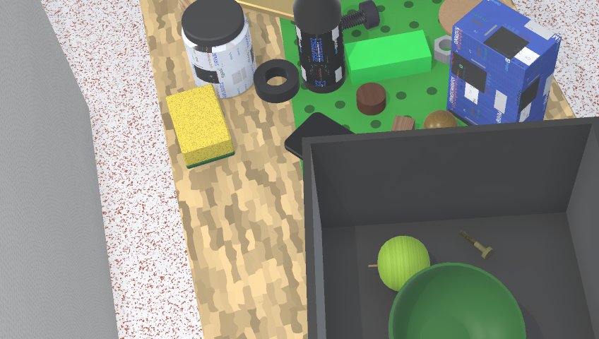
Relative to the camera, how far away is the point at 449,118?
1068 millimetres

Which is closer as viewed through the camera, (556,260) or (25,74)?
(556,260)

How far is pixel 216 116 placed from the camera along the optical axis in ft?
3.635

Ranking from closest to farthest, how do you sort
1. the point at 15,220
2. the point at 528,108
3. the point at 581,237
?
the point at 581,237 → the point at 528,108 → the point at 15,220

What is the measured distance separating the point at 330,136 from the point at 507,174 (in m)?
0.204

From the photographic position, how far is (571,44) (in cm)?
203.5

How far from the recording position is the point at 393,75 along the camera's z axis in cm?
116.1

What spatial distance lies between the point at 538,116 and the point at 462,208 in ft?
0.536

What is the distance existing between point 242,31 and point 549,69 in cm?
37.3

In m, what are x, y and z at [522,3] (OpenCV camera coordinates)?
(0.533, -0.396, 2.122)

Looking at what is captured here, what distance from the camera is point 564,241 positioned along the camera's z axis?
100.2 centimetres

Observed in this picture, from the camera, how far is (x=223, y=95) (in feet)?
3.805

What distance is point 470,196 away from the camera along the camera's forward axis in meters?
0.992

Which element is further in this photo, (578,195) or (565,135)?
(578,195)

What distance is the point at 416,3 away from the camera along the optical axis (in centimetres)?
123.9

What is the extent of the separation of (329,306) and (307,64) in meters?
0.319

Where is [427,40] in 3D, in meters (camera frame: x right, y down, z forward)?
(0.173, -0.174, 1.197)
